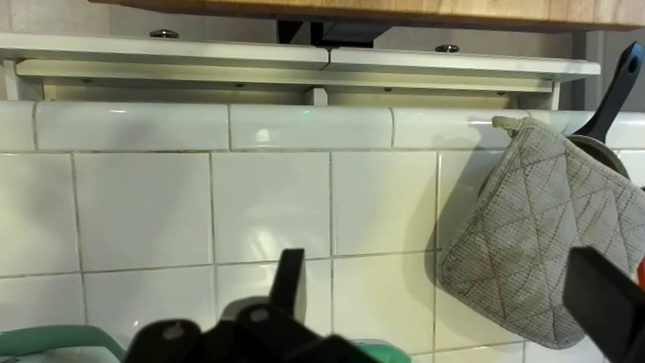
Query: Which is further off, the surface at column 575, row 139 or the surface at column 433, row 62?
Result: The surface at column 433, row 62
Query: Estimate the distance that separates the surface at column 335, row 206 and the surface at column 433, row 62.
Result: About 20.9 cm
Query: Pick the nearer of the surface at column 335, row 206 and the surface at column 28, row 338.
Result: The surface at column 28, row 338
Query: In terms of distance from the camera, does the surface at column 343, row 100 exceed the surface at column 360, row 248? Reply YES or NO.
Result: YES
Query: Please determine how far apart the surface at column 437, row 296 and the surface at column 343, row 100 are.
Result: About 25.0 cm
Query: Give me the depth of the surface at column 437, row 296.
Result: About 51.3 cm
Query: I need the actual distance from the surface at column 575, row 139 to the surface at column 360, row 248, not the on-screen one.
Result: About 23.7 cm
